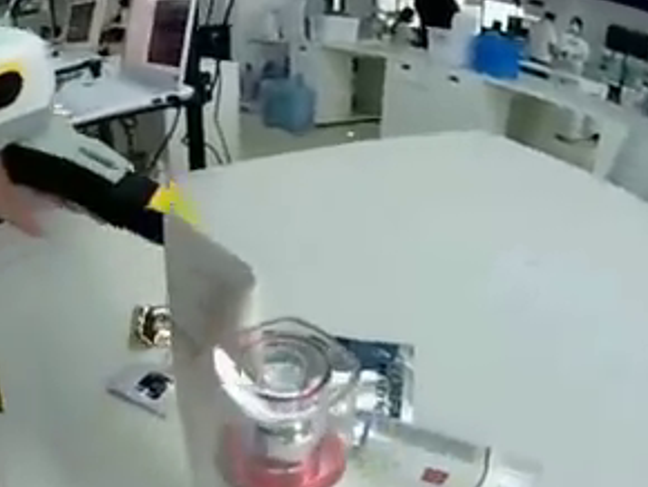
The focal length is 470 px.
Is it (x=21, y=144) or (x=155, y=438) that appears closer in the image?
(x=21, y=144)

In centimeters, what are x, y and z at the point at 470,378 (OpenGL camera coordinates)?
(12.1, -10.6, -35.9)

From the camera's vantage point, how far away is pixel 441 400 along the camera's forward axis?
336mm

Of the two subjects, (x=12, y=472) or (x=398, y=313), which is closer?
(x=12, y=472)

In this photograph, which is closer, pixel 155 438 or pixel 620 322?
pixel 155 438

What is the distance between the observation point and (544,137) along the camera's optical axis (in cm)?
312.6

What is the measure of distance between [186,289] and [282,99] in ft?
11.940

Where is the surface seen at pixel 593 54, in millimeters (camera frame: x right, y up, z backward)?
(3078, 2230, -4414)

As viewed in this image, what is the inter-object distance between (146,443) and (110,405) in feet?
0.161

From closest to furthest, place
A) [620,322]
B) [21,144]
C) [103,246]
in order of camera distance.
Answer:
1. [21,144]
2. [620,322]
3. [103,246]

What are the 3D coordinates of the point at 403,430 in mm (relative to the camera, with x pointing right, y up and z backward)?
(51, -114, -272)

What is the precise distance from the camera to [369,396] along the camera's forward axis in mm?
333

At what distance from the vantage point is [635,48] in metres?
3.879

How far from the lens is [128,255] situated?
1.639ft

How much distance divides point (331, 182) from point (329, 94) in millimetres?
3202

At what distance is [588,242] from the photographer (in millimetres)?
623

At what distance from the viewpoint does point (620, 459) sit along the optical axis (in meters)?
0.283

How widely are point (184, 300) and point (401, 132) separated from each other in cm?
307.2

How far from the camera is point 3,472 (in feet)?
0.771

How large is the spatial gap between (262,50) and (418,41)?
1383 mm

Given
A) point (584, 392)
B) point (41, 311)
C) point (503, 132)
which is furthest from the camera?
point (503, 132)

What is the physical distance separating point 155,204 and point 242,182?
1.608 ft

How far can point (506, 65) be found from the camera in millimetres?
2599
